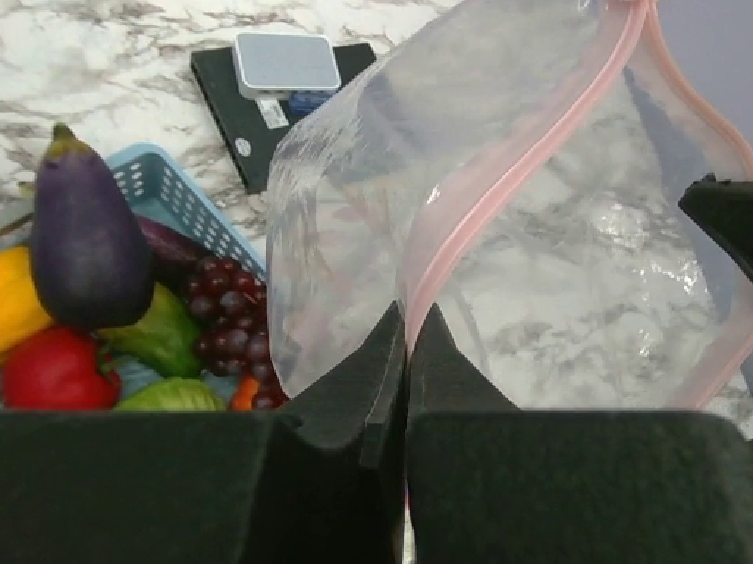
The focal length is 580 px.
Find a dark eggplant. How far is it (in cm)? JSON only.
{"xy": [90, 251], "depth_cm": 38.8}
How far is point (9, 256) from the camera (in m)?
0.42
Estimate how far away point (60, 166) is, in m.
0.40
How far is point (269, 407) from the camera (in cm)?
43.7
